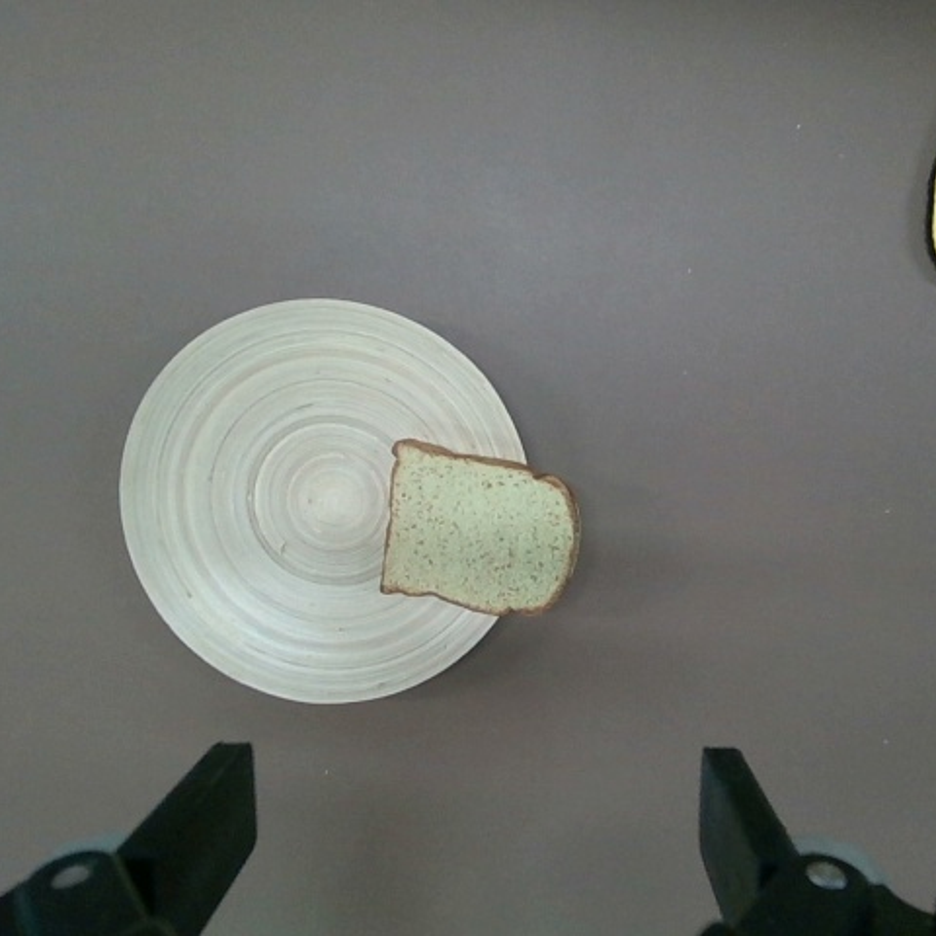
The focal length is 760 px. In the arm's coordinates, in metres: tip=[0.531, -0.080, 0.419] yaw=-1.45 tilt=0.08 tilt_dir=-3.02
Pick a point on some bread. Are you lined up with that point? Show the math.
Bread: at (480, 527)
Where the gripper would land: (514, 477)
Error right in the picture ≈ -0.026 m
Error up in the picture ≈ -0.036 m
Picture right, in the arm's axes = (cos(yaw), sin(yaw)) = (cos(-1.45), sin(-1.45)) = (0.121, -0.993)
Picture up, in the arm's axes = (-sin(yaw), cos(yaw)) = (0.993, 0.121)
Move = error right × picture right + error up × picture up = -0.026 × (0.121, -0.993) + (-0.036) × (0.993, 0.121) = (-0.039, 0.021) m
New position = tip + move = (0.531, -0.080) + (-0.039, 0.021) = (0.492, -0.059) m
Length of the move = √((-0.039)² + 0.021²) = 0.044 m
Lined up (within 0.02 m)? 0.044 ≥ 0.02, so no
